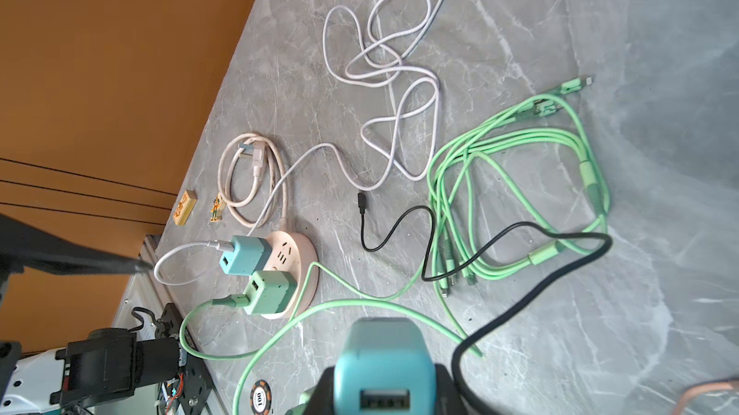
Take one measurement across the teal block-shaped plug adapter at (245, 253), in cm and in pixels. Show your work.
Actual span ≈ 4.5 cm
Opposite edges: (243, 275), (247, 236)
Span in pixels = √((247 − 243)² + (275 − 236)²) = 39 px
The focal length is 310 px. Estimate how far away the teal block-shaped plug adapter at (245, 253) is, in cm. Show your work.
Distance = focal length × actual span / span in pixels = 310 × 4.5 / 39 = 35.8 cm
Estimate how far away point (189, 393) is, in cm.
47.7
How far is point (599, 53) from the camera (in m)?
0.248
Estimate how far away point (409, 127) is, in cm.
34.0
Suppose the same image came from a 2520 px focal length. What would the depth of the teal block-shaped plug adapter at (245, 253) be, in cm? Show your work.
Distance = focal length × actual span / span in pixels = 2520 × 4.5 / 39 = 290.8 cm
